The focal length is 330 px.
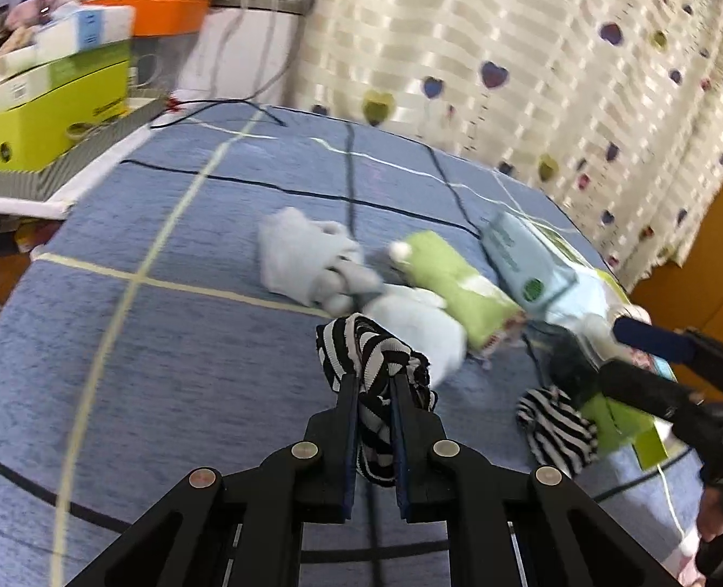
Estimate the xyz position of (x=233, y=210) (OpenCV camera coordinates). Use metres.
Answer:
(-0.117, -0.076, 0.281)

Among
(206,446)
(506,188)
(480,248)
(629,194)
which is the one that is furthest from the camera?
(629,194)

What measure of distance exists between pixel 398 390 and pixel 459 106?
718 mm

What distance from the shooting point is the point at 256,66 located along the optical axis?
559mm

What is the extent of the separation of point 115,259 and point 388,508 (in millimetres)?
250

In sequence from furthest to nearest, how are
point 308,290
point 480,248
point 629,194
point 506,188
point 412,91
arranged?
1. point 629,194
2. point 506,188
3. point 412,91
4. point 480,248
5. point 308,290

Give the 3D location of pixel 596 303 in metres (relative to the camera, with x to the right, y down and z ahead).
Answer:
(0.239, 0.009, 0.278)

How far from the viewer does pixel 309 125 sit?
50.1 centimetres

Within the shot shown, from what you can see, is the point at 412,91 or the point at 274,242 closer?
the point at 274,242

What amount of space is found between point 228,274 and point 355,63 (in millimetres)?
519

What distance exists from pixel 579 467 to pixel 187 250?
1.081 feet

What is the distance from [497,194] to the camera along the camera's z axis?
55.3 cm

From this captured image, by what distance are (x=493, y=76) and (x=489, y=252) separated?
20.03 inches

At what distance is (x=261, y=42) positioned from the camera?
1.713 feet

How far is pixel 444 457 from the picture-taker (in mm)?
73

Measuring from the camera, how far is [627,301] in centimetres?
38.4

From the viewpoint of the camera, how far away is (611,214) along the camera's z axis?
841 millimetres

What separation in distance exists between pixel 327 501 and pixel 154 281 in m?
0.20

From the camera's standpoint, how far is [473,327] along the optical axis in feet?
0.70

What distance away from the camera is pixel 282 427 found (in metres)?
0.17

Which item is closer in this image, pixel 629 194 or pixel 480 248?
pixel 480 248

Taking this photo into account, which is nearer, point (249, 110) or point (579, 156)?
point (249, 110)

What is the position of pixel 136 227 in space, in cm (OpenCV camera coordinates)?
(-18.9, -5.7, 22.9)
